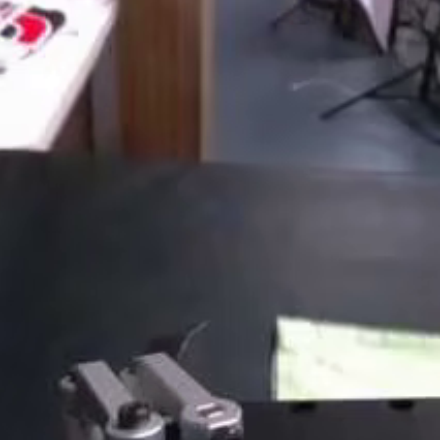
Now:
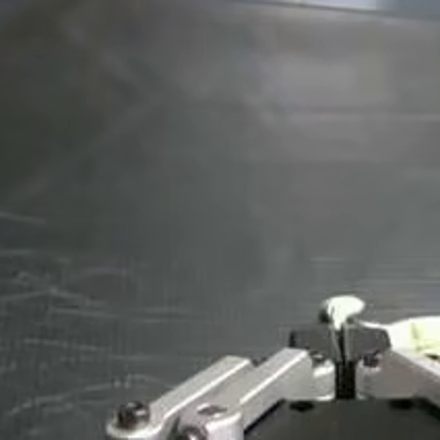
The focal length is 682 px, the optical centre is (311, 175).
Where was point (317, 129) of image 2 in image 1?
[329, 241]
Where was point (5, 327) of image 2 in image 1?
[163, 337]
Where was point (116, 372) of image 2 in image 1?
[222, 358]
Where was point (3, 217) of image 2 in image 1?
[156, 287]
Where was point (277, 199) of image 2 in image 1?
[306, 278]
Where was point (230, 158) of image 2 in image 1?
[278, 257]
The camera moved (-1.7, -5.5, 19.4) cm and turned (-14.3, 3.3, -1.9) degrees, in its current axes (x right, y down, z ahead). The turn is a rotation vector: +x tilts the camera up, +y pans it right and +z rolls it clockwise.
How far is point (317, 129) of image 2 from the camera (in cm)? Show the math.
Match in image 1: (329, 241)
Lens distortion: small
With the camera's turn undone = (329, 241) rotated by (14.3, -3.3, 1.9) degrees = (290, 70)
Parallax in y = 70 - 129 = -59 px
Pixels from centre = 70 - 175 = -105 px
Depth = (focal length × move down - pixels from centre × move ahead) / parallax = (682 × (-5.5) - (-105) × 19.4) / (-59) = (-3751 - (-2037)) / (-59) = -1714 / (-59) = 29.1 cm
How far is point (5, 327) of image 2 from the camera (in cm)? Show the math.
Match in image 1: (163, 337)
Lens distortion: small
With the camera's turn undone = (163, 337) rotated by (14.3, -3.3, 1.9) degrees = (123, 159)
Parallax in y = 159 - 327 = -168 px
Pixels from centre = 159 - 175 = -16 px
Depth = (focal length × move down - pixels from centre × move ahead) / parallax = (682 × (-5.5) - (-16) × 19.4) / (-168) = (-3751 - (-310.4)) / (-168) = -3440.6 / (-168) = 20.5 cm
